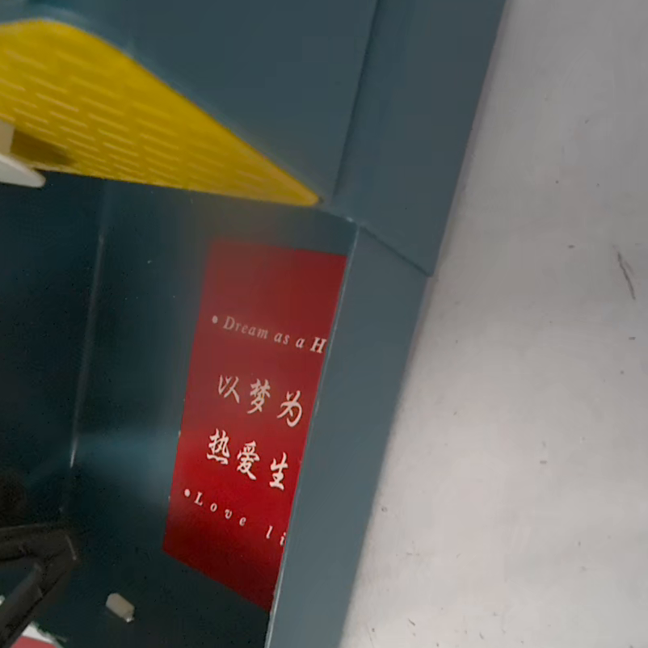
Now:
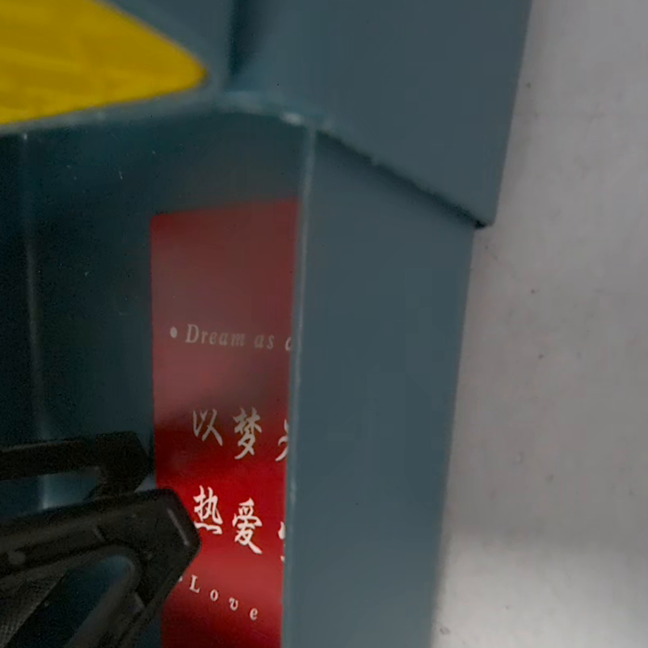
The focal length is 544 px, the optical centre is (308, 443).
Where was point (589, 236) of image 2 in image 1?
[488, 275]
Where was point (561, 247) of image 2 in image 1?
[473, 280]
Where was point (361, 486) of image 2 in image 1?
[353, 387]
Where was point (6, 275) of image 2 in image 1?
[80, 244]
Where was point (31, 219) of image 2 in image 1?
[106, 206]
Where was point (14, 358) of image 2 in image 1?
[75, 308]
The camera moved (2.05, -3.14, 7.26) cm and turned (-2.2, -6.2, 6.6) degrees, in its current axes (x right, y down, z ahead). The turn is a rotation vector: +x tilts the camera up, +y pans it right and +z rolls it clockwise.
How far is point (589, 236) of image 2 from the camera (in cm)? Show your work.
Match in image 1: (488, 275)
Lens distortion: small, but non-square pixels can throw off triangulation
Depth by eye ≈ 10.4 cm
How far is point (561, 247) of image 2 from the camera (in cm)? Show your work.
Match in image 1: (473, 280)
Lens distortion: small, but non-square pixels can throw off triangulation
Depth by eye ≈ 10.7 cm
